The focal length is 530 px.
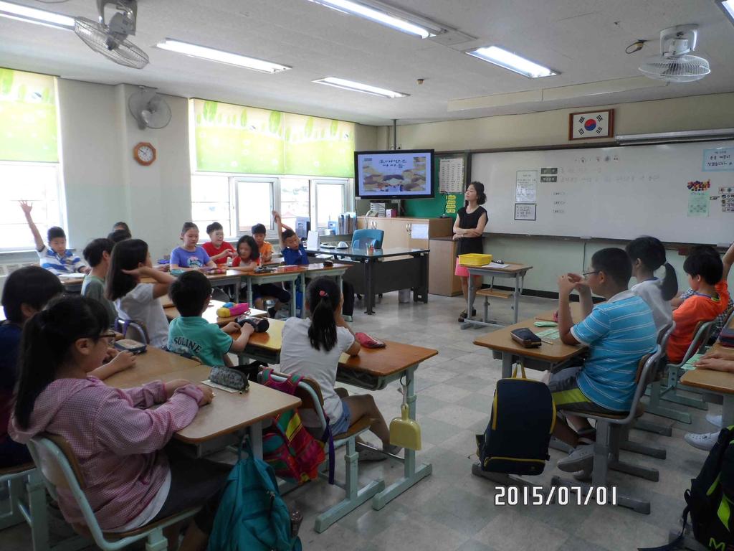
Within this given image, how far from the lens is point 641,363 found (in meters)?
2.37

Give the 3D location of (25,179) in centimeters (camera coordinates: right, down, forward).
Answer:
(-364, -102, 563)

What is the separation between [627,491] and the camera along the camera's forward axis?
2570 mm

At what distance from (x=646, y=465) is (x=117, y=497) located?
262 cm

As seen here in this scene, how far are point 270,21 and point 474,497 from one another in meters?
3.39

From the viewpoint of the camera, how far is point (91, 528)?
4.83 feet

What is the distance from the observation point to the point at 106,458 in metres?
1.51

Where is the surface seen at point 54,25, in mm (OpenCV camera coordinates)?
(-2283, -1827, 3865)

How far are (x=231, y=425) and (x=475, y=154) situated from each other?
7.17 metres

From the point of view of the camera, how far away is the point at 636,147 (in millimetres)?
6641

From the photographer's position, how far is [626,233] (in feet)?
22.6

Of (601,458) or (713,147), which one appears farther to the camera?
(713,147)

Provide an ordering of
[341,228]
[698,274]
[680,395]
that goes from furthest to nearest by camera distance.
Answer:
[341,228] → [680,395] → [698,274]

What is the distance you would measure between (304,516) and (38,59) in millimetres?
4887

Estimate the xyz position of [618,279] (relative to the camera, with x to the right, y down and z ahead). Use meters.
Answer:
(1.20, 0.02, 2.52)

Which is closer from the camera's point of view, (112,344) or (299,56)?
(112,344)

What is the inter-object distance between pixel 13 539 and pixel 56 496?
0.92 m

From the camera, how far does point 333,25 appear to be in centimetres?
390

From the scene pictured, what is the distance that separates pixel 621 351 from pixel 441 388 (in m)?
1.76

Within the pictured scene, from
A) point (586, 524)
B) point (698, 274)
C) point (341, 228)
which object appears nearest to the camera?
point (586, 524)

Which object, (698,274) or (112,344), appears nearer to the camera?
(112,344)

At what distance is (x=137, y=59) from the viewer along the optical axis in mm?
3330

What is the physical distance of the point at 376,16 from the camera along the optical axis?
3.70 meters
